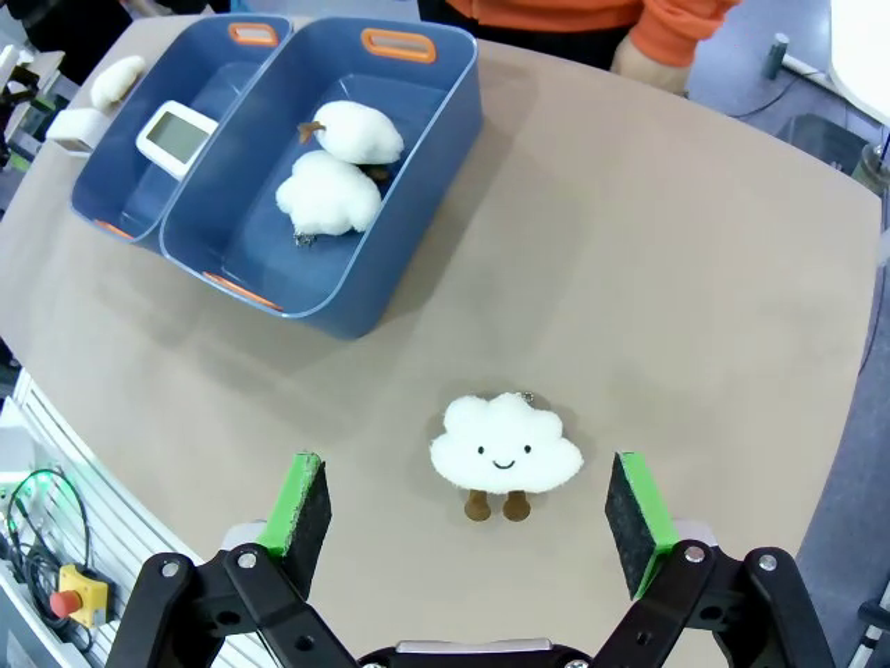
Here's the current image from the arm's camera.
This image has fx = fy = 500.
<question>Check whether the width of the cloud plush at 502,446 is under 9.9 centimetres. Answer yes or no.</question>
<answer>yes</answer>
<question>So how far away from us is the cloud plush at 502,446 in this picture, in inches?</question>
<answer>Approximately 13.1 inches.</answer>
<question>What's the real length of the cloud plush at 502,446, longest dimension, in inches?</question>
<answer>I'd guess 3.8 inches.</answer>
